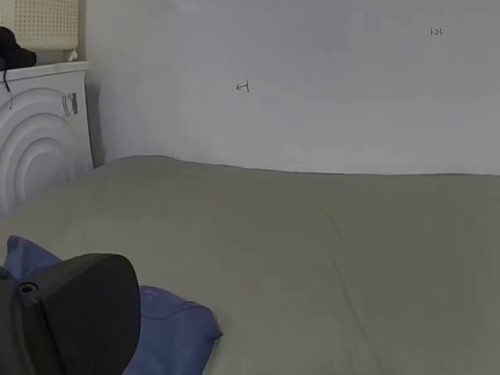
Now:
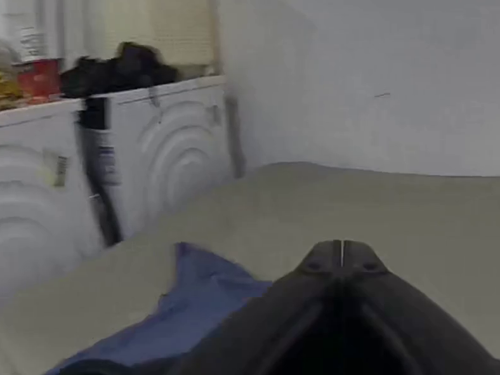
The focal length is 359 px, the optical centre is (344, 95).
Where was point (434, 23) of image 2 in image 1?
[299, 14]
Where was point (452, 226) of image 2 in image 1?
[294, 228]
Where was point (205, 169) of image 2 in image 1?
[61, 160]
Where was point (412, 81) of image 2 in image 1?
[273, 74]
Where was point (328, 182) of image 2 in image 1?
[181, 177]
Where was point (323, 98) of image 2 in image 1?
[184, 89]
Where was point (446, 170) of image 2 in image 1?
[308, 168]
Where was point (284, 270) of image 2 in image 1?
hidden
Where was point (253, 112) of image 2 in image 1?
[116, 102]
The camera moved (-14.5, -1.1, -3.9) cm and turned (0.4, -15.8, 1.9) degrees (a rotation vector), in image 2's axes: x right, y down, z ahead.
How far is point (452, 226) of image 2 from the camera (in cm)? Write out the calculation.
Match in image 1: (294, 228)
Lens distortion: too large to triangulate
Depth ≈ 78.2 cm
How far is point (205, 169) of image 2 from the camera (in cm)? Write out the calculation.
Match in image 1: (61, 160)
Lens distortion: too large to triangulate
Depth ≈ 119.2 cm
